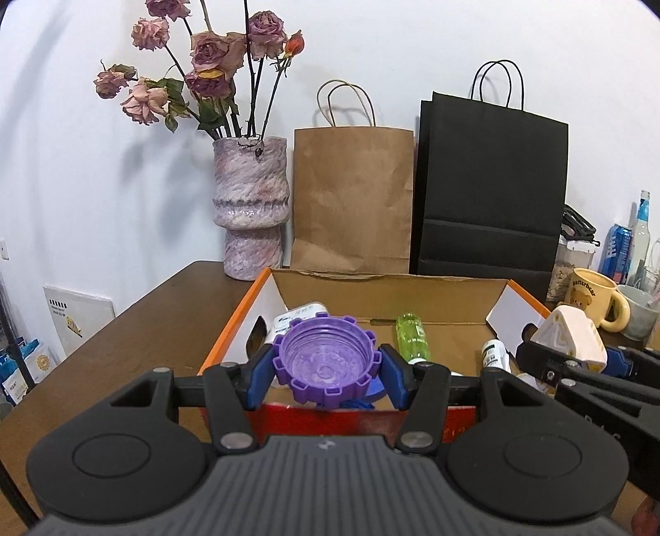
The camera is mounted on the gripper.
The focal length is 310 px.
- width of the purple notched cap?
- 4.8 centimetres
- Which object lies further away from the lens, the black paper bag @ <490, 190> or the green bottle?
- the black paper bag
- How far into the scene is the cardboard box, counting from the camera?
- 38.3 centimetres
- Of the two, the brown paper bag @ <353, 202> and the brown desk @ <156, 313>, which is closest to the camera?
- the brown desk
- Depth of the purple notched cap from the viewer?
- 14.9 centimetres
